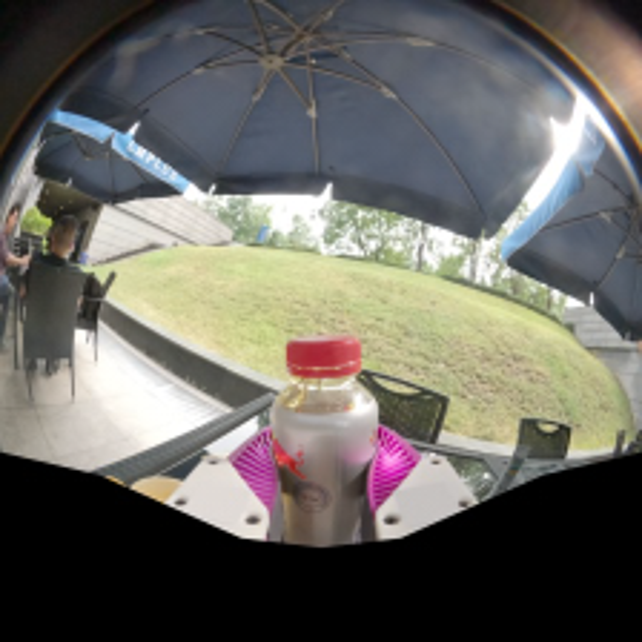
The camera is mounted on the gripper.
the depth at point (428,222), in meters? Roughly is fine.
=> 1.6 m
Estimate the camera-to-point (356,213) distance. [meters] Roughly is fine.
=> 4.9 m
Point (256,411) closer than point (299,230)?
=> Yes
